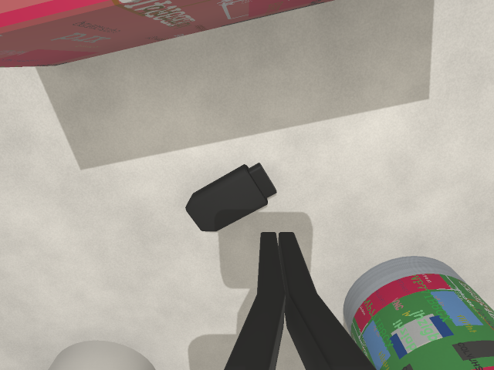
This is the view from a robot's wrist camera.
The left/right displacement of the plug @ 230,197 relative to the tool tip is 0.018 m to the left.
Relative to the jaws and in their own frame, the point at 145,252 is 0.066 m to the left, 0.037 m down and 0.049 m forward.
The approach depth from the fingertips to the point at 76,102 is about 0.050 m.
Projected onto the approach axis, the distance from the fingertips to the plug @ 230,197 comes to 0.040 m.
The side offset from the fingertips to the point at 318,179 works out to 0.025 m to the right.
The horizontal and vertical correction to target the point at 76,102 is 0.087 m to the left and 0.043 m up.
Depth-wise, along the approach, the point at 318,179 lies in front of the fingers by 0.050 m.
